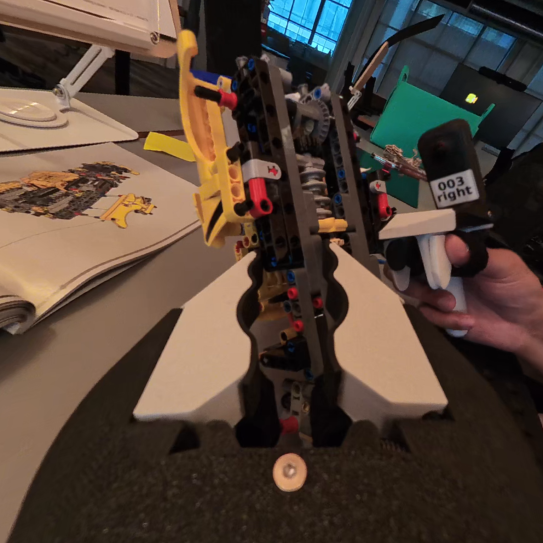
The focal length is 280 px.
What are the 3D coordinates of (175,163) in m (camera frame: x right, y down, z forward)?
(-0.139, -0.162, 0.445)

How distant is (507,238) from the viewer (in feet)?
3.187

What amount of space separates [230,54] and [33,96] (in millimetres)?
1087

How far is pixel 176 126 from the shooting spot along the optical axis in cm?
57.4

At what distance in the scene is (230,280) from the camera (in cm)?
10.7

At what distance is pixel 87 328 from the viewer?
0.203m

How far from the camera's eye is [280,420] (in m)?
0.164

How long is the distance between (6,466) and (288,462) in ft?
0.527

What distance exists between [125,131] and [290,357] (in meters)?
0.468

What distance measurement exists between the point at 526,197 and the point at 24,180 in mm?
1438

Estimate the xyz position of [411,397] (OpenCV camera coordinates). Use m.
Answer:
(0.033, 0.029, 0.063)

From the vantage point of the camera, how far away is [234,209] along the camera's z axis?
0.131m

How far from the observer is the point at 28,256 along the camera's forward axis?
0.716 feet

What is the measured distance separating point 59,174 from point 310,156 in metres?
0.304

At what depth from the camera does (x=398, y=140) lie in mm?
1247

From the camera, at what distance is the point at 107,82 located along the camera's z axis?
8.493ft

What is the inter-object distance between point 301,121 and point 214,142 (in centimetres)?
5.1

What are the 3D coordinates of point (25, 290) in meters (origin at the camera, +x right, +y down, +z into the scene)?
(-0.156, 0.013, 0.200)
